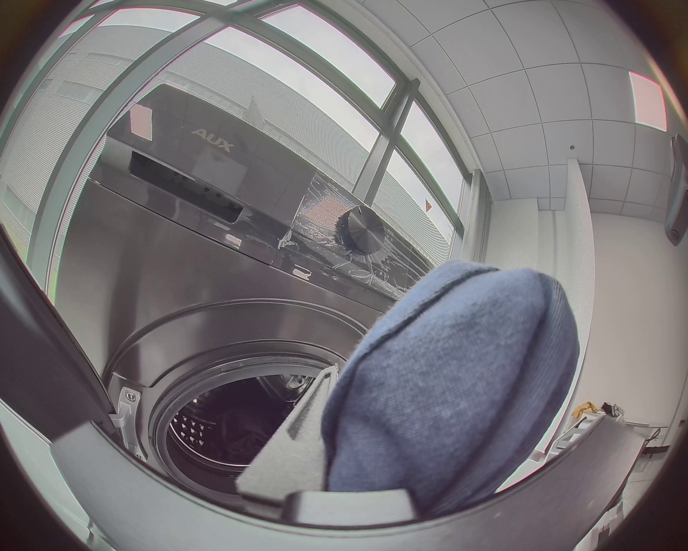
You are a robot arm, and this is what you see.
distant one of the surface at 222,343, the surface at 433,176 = The surface at 433,176.
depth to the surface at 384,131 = 1166 mm.
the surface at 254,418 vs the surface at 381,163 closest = The surface at 254,418.
